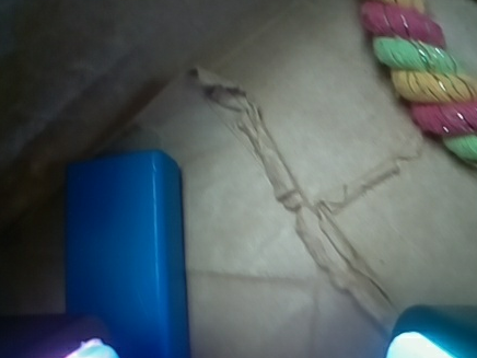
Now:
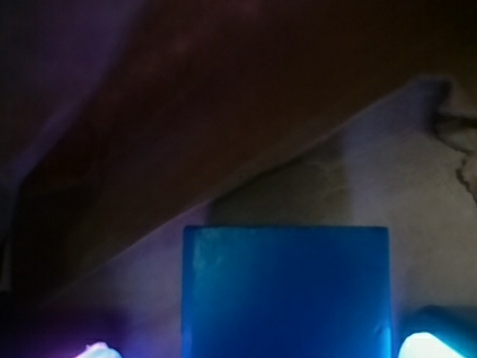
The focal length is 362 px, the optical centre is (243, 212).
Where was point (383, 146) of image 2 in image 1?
[190, 114]
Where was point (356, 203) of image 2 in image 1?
[175, 149]
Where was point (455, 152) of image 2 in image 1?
[231, 111]
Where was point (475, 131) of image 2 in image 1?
[243, 98]
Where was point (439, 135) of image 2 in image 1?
[219, 102]
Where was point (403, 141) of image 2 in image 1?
[201, 109]
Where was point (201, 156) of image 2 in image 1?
[86, 134]
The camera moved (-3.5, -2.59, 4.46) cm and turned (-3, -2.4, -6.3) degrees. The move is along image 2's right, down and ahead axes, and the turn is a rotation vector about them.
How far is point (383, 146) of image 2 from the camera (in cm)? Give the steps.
Match in image 1: (190, 114)
Lens distortion: small
Without the rotation = (190, 114) rotated by (3, 2.4, 6.3) degrees = (217, 89)
Disparity in x = 217 - 383 = -166 px
Pixels from centre = 217 - 243 = -26 px
Depth = (focal length * move right - pixels from centre * move ahead) / disparity = (362 * (-3.5) - (-26) * 4.46) / (-166) = (-1267 - (-115.96)) / (-166) = -1151.04 / (-166) = 6.9 cm
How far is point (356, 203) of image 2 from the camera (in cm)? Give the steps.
Match in image 1: (175, 149)
Lens distortion: small
Without the rotation = (175, 149) rotated by (3, 2.4, 6.3) degrees = (198, 123)
Disparity in x = 198 - 356 = -158 px
Pixels from centre = 198 - 243 = -45 px
Depth = (focal length * move right - pixels from centre * move ahead) / disparity = (362 * (-3.5) - (-45) * 4.46) / (-158) = (-1267 - (-200.7)) / (-158) = -1066.3 / (-158) = 6.7 cm
